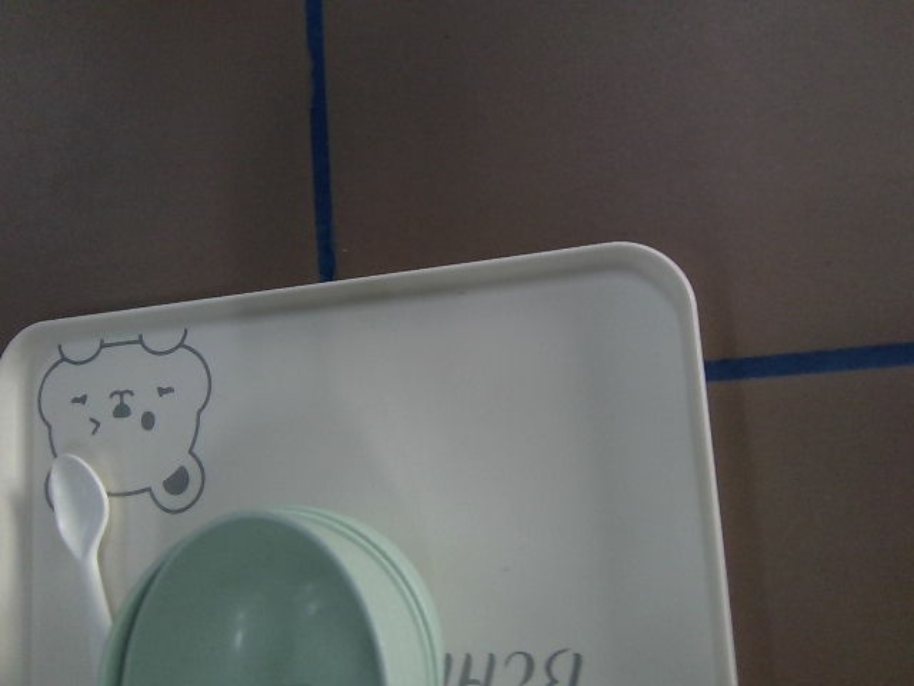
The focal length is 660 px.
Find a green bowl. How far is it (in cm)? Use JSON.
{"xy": [280, 596], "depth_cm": 29.1}
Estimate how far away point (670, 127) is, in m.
0.316
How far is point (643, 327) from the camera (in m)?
0.307
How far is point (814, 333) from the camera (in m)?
0.292
